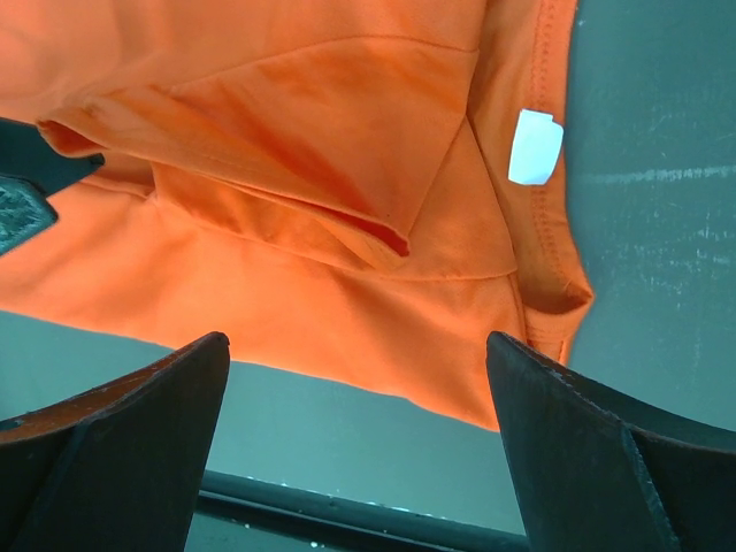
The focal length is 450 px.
[request] How deep is the orange cloth at <303, 196> relative to the fingertips, in the gripper's pointing direction (metres)? Roughly is fine. Answer in a sentence.
[reply] It's 0.06 m.
[request] How deep is the small white label at <537, 138> relative to the fingertips, in the gripper's pointing direction (metres)? Roughly is fine. Answer in a sentence.
[reply] It's 0.07 m.
[request] So if I just push forward from here, do I pass within 0.01 m of the orange cloth at <303, 196>?
[reply] No
[request] Estimate how far the small white label at <537, 138> sits to the left or right of the gripper tips. Measure in metres. Roughly is fine. Tell me briefly.
[reply] Should be 0.07 m right.
